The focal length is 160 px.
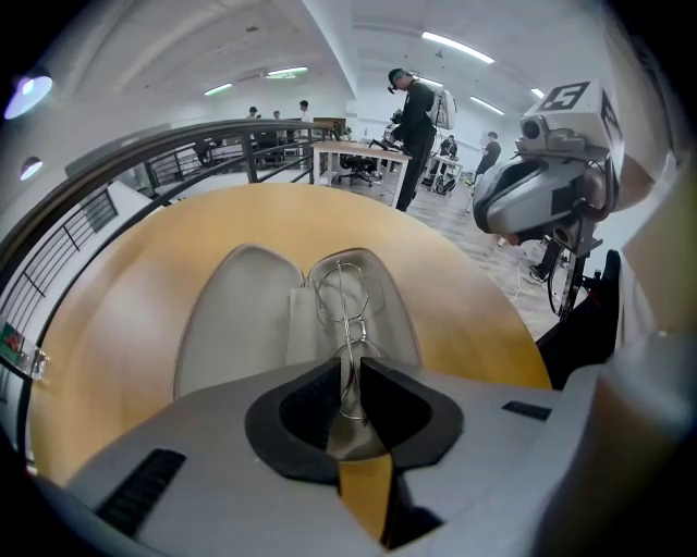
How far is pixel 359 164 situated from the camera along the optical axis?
2.703 meters

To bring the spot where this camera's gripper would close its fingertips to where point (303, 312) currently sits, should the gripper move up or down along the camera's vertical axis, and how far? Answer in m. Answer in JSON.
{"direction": "up", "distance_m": 0.023}

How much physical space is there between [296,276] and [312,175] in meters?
2.281

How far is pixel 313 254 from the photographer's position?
21.1 centimetres

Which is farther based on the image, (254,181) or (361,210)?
(254,181)

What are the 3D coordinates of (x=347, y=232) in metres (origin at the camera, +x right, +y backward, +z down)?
(-0.003, -0.254, -0.069)

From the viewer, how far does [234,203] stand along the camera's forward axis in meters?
0.301

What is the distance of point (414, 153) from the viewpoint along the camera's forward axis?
1.556 m

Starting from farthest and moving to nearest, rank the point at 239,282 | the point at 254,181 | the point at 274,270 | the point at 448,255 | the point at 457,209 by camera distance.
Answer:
the point at 457,209, the point at 254,181, the point at 448,255, the point at 274,270, the point at 239,282

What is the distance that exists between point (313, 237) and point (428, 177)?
4.263m

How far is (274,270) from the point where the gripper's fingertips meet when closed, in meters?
0.098

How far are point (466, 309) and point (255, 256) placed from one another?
23.4cm

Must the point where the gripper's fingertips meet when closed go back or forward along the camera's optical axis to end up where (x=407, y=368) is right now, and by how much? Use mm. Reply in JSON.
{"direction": "back", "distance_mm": 32}

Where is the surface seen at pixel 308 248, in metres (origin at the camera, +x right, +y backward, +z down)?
(-0.056, -0.218, -0.037)

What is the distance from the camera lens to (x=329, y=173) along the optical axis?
233.1 centimetres

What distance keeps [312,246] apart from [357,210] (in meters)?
0.144

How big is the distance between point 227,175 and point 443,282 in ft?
15.409

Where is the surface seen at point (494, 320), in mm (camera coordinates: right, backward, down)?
(184, -165, 57)

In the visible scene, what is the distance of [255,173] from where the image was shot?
2.828 ft

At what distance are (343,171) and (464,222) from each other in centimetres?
244.0

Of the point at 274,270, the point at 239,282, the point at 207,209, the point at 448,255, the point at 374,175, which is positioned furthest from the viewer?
the point at 374,175

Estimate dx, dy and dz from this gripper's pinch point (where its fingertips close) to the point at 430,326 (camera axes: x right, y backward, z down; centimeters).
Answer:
(7.5, -4.5, -0.1)

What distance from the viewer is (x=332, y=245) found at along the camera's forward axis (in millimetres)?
228

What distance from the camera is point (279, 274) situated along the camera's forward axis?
0.455 feet

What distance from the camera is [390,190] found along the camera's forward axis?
266.8cm

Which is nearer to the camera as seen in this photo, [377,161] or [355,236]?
[355,236]
